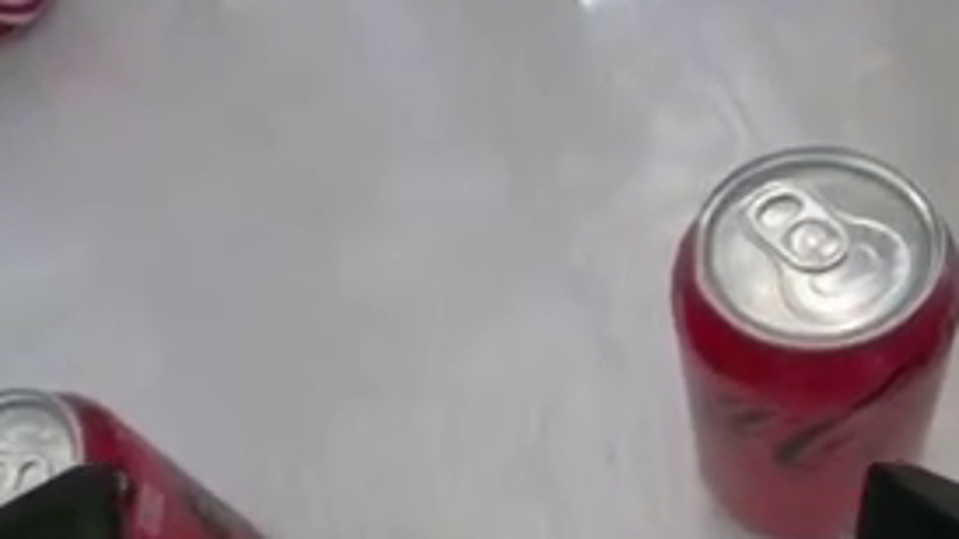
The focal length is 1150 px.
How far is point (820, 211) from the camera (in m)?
0.256
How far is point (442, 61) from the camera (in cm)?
49.4
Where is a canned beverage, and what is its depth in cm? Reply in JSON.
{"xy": [817, 267], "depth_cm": 25.1}
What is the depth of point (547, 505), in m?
0.383
